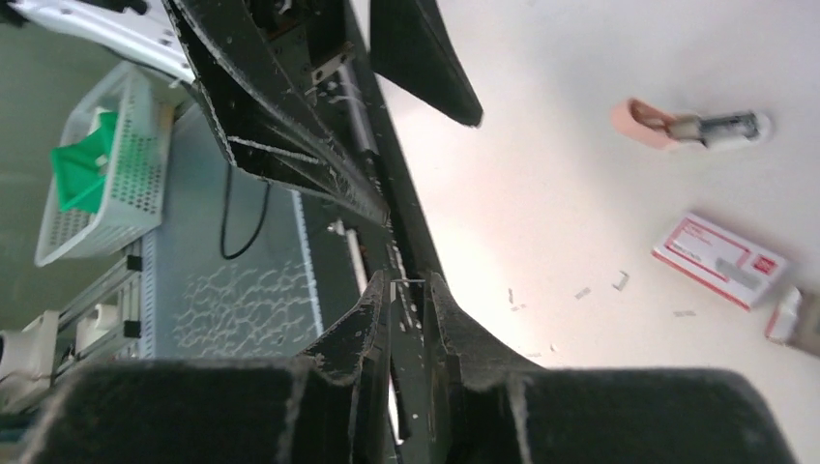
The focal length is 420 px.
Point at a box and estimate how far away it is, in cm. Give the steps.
Pixel: (713, 255)
Edge pixels: (705, 285), (734, 234)
Size in the image = sqrt((734 - 705)**2 + (285 - 234)**2) = 59 px
True size ~ 4.0 cm
Depth = focal length * true size / size in the image = 420 * 4.0 / 59 = 28.5 cm
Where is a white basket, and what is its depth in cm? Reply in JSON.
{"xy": [80, 234], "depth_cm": 64.7}
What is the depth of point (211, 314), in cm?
58.4
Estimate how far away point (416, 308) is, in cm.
41.5
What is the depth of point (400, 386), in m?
0.402
